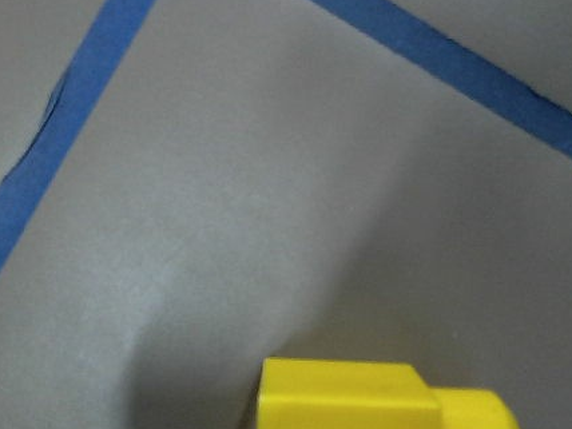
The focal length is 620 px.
The front-to-back separation from the spot at pixel 318,414 back to the spot at pixel 535,123 is 2.9 cm.
Measured from the camera, the spot at pixel 217,353 is 15.3 cm away.
The picture puts the spot at pixel 433,206 at a depth of 15.1 cm.
Looking through the camera, the spot at pixel 198,296 is about 15.2 cm away.
The depth at the spot at pixel 24,292 is 15.3 cm.
The spot at pixel 511,222 sits 15.1 cm from the camera.
In the real scene, the spot at pixel 433,206 and the spot at pixel 535,123 are separated by 3.2 cm, point to point.
